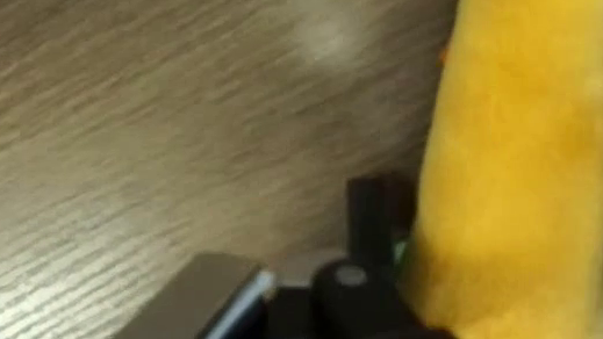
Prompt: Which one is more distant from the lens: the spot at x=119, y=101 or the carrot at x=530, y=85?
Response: The spot at x=119, y=101.

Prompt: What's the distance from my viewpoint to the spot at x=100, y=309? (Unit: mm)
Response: Approximately 206 millimeters.

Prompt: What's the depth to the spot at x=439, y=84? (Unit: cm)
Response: Maybe 17.0 centimeters.

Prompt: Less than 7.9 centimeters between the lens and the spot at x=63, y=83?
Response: No.

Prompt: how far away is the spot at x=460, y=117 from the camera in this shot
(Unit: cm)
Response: Depth: 15.3 centimeters.

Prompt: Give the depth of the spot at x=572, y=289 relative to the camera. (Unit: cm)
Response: 15.1 centimeters from the camera.

